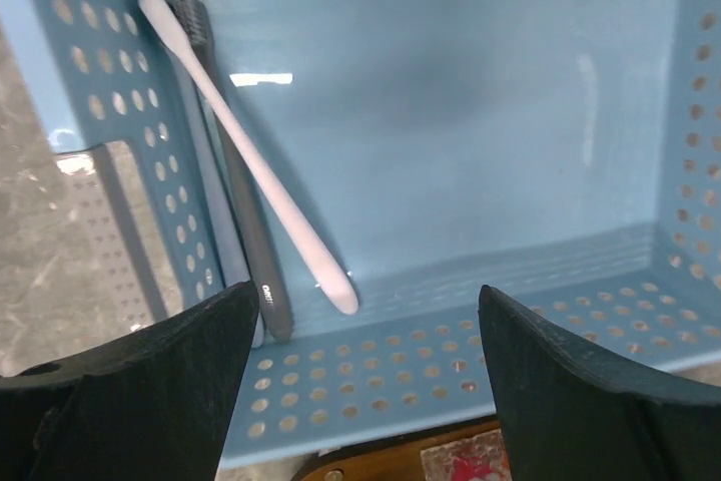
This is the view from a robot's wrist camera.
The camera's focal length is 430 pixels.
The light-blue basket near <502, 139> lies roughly 139 millimetres from the fingertips.
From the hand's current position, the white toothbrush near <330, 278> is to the left.
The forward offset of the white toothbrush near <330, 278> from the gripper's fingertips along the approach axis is 59 millimetres.
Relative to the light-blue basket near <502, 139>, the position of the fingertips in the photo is lower.
